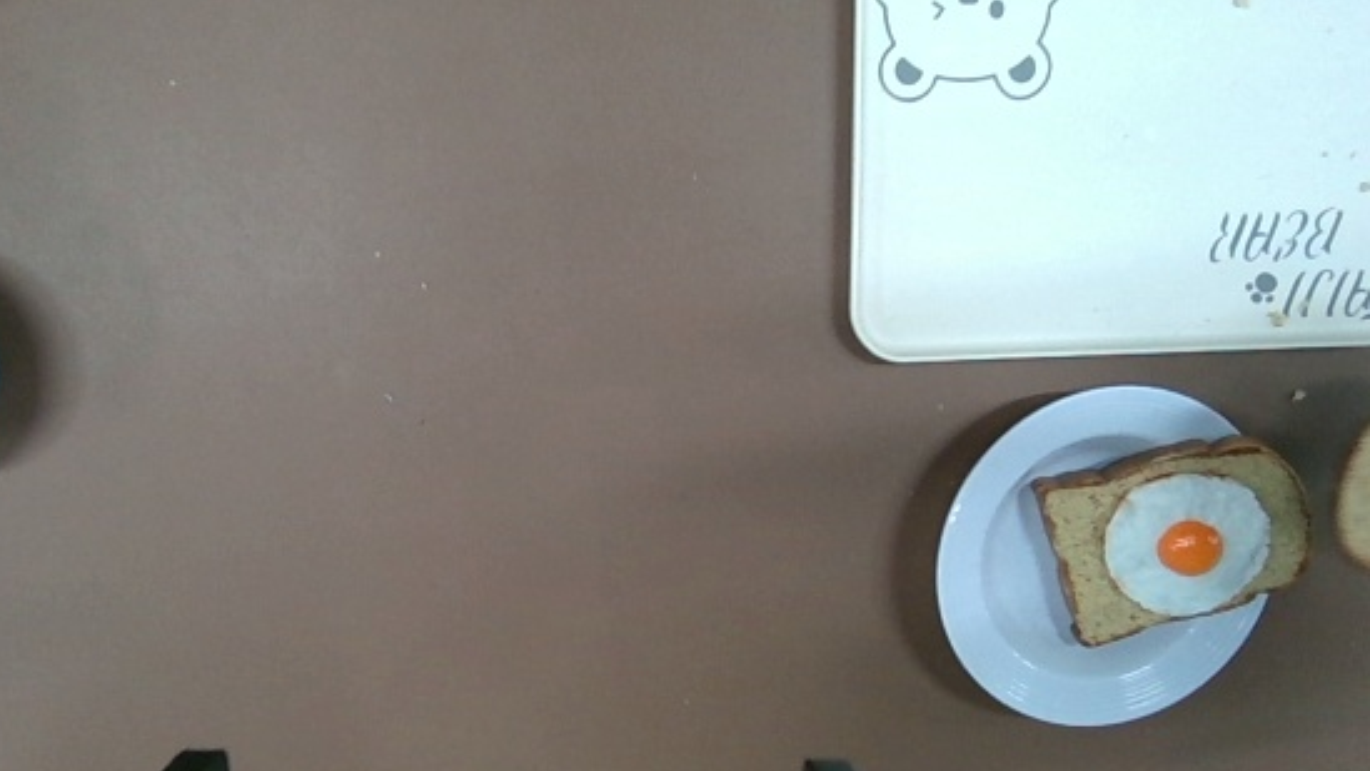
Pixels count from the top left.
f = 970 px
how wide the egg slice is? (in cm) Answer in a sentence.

I'd estimate 10.0 cm.

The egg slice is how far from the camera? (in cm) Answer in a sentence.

It's roughly 57.4 cm from the lens.

